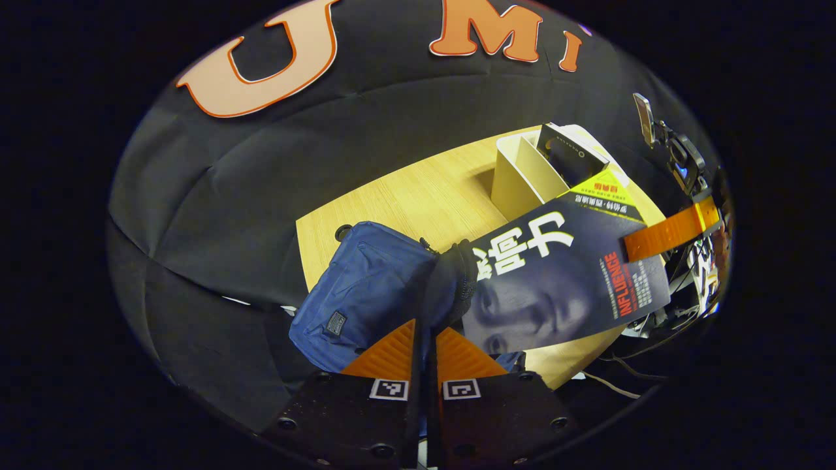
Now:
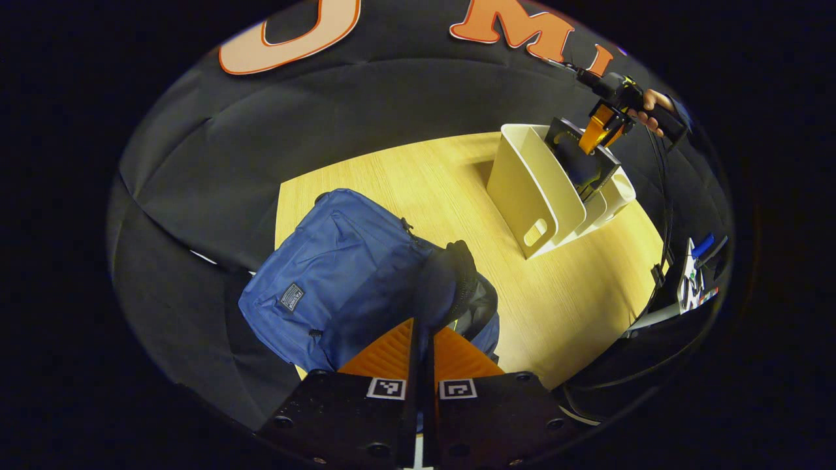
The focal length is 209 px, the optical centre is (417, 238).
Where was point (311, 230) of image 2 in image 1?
[344, 263]
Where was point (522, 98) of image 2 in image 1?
[507, 103]
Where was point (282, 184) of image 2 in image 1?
[297, 221]
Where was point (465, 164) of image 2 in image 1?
[467, 177]
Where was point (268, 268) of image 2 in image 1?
[311, 302]
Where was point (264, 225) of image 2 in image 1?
[289, 262]
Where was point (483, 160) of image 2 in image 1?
[483, 171]
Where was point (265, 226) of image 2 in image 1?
[290, 263]
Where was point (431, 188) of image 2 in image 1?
[440, 205]
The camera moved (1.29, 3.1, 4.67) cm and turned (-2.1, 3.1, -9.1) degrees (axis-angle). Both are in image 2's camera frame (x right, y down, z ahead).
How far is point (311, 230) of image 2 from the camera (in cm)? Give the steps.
Same point in image 1: (344, 263)
Lens distortion: too large to triangulate
Depth by eye: about 33.3 cm
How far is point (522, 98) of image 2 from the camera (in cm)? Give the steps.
Same point in image 1: (507, 103)
Lens distortion: too large to triangulate
Depth by eye: about 43.1 cm
